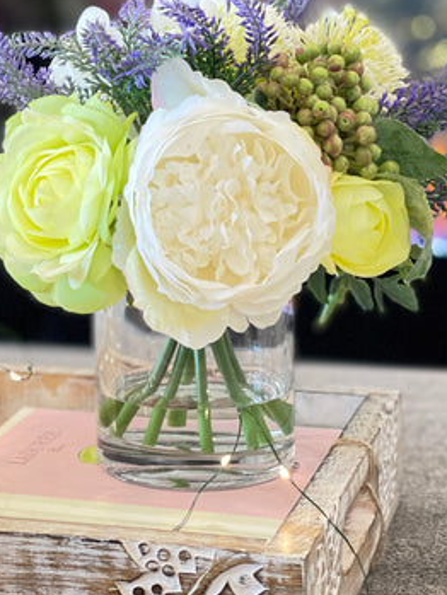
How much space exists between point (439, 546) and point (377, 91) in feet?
0.98

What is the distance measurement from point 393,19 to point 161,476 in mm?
1935

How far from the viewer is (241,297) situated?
0.67 meters

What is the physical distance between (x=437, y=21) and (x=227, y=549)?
6.62 feet

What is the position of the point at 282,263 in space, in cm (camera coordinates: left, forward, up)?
(-3, 66, 2)

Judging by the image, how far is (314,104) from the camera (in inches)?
27.1

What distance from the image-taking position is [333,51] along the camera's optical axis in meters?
0.72

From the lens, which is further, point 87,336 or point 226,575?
point 87,336

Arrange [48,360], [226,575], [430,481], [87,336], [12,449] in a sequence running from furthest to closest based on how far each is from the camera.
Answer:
1. [87,336]
2. [48,360]
3. [430,481]
4. [12,449]
5. [226,575]

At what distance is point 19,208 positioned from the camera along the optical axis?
27.3 inches

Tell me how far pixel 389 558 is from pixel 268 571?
0.21m

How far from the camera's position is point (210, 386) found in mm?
759

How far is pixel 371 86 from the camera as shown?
0.72 m

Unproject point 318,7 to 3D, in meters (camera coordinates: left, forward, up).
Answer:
(-0.19, 2.61, 0.57)

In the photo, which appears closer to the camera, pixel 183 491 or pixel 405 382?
pixel 183 491

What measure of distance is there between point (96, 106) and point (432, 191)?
201mm

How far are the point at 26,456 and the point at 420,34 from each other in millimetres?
1883

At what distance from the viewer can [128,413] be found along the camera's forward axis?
769 millimetres

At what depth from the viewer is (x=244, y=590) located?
25.5 inches

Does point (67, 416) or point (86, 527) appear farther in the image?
point (67, 416)

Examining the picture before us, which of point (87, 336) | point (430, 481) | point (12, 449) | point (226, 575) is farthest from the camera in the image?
point (87, 336)

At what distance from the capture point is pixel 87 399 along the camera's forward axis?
0.94 meters

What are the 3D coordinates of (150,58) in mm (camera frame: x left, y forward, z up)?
(38, 696, 125)
